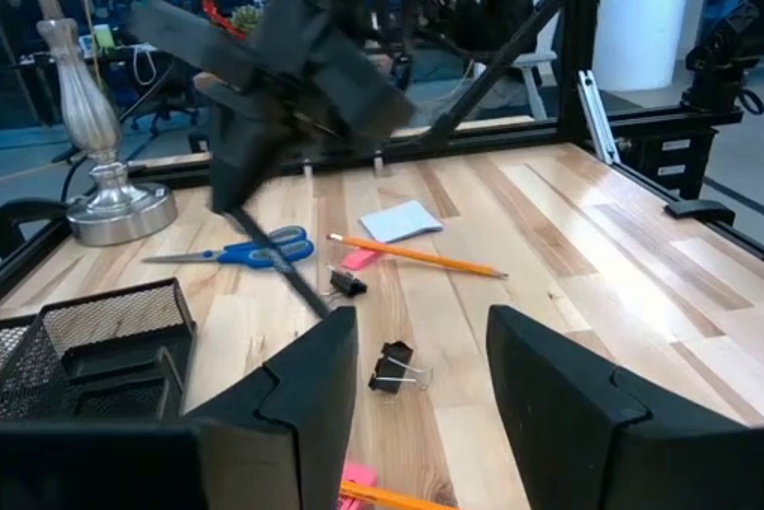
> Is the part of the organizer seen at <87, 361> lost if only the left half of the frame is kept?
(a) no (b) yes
(a) no
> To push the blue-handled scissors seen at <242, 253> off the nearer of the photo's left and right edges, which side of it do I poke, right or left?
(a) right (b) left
(a) right
